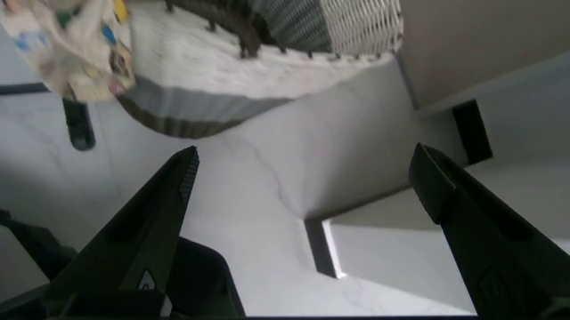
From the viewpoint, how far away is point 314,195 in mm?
833

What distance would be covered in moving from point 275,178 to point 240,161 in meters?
0.106

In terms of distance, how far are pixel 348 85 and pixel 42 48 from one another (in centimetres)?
83.7

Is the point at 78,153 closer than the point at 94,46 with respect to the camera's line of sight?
No

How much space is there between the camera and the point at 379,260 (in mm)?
569

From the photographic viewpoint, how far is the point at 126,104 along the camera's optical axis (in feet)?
1.887

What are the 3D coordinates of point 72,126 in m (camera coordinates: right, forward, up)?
(-0.421, 0.573, 0.063)

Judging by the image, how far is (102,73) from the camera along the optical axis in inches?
11.69

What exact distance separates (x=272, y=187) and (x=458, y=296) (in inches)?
18.70

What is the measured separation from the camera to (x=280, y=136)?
81.1 centimetres

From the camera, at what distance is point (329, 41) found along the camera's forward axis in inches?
20.92

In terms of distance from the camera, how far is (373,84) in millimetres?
994

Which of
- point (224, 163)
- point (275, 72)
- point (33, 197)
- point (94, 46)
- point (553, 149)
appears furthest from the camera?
point (553, 149)

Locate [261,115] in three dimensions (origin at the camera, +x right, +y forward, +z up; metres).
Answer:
(-0.060, 0.794, 0.119)

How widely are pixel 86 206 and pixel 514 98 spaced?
48.62 inches

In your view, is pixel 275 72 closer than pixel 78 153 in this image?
Yes

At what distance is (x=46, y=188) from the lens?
0.569m

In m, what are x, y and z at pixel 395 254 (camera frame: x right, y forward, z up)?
(0.205, 0.526, -0.176)

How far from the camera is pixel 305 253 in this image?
794 mm

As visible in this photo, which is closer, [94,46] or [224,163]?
[94,46]

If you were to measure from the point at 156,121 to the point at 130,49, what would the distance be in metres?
0.317

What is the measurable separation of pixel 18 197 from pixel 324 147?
71.7 centimetres

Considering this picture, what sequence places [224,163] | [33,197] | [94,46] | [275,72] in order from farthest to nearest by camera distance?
[224,163] → [33,197] → [275,72] → [94,46]
